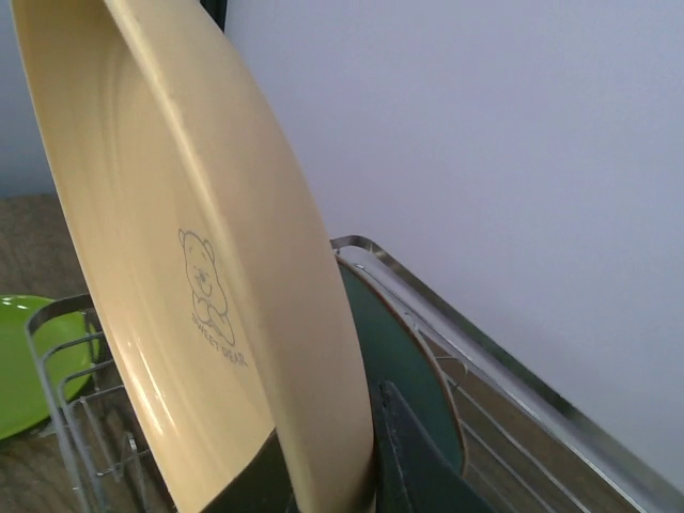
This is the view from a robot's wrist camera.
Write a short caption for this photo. A cream bowl with a bear drawing is held by a gripper over a metal dish rack.
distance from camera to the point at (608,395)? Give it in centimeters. 39.3 cm
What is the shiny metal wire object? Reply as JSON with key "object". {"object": "dish rack"}
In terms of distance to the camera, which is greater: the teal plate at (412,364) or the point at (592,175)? the point at (592,175)
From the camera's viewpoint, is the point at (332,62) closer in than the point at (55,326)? no
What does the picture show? A close-up of a cream-coloured bowl tilted in a dark gripper, with a metal rack, a dark green plate and a bright green dish behind it, near a pale wall.
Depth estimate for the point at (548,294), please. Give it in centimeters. 40.5 cm
